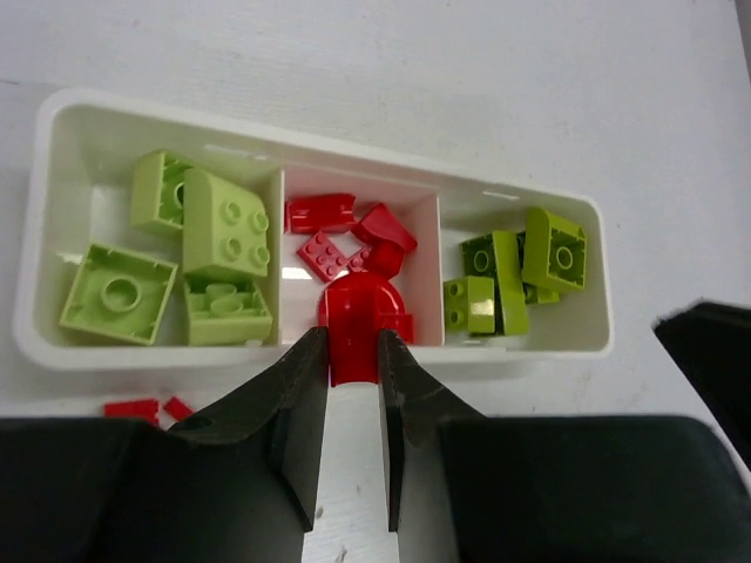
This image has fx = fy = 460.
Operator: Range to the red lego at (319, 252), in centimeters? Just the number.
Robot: 24.5
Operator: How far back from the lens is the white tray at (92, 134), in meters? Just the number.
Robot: 0.175
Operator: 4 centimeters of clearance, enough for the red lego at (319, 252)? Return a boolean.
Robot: true
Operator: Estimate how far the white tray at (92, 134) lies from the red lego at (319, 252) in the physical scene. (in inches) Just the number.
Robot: 4.5
